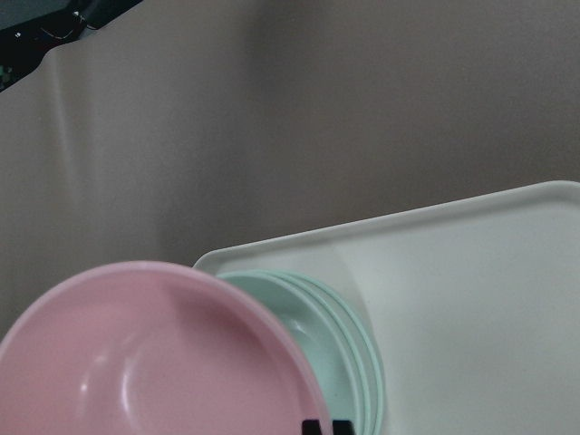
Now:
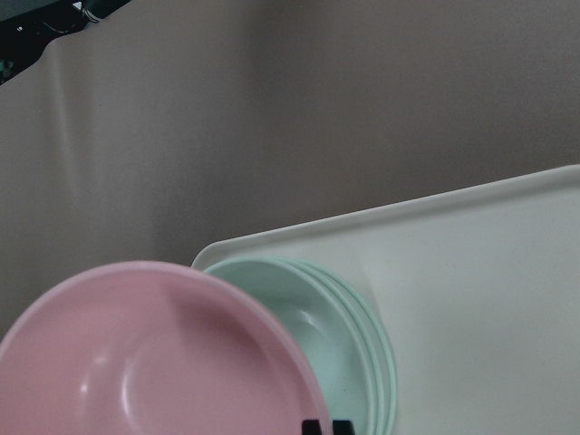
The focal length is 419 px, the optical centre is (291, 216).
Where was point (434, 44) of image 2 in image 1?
[422, 60]
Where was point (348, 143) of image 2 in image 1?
[339, 155]
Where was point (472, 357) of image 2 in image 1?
[457, 364]
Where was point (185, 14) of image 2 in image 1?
[181, 25]
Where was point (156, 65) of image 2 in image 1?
[153, 75]
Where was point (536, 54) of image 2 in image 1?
[520, 72]
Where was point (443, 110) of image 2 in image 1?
[431, 124]
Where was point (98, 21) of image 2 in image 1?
[95, 30]
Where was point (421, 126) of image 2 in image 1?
[410, 140]
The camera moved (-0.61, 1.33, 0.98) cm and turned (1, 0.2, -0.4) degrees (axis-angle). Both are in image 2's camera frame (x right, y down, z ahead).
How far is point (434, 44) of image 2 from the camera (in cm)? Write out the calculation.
Match in image 1: (422, 60)
Lens distortion: small
With the camera's turn undone = (422, 60) rotated by (-1, -0.2, 0.4) degrees = (421, 69)
Disparity in y = 69 - 44 = 25 px
Pixels from centre = 69 - 216 = -147 px
Depth = (focal length * move down - pixels from centre * move ahead) / disparity = (419 * 1.33 - (-147) * 0.98) / 25 = (557.27 - (-144.06)) / 25 = 701.33 / 25 = 28.1 cm
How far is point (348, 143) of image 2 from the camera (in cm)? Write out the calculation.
Match in image 1: (339, 155)
Lens distortion: small
With the camera's turn undone = (339, 155) rotated by (-1, -0.2, 0.4) degrees = (338, 163)
Disparity in y = 163 - 143 = 20 px
Pixels from centre = 163 - 216 = -53 px
Depth = (focal length * move down - pixels from centre * move ahead) / disparity = (419 * 1.33 - (-53) * 0.98) / 20 = (557.27 - (-51.94)) / 20 = 609.21 / 20 = 30.5 cm
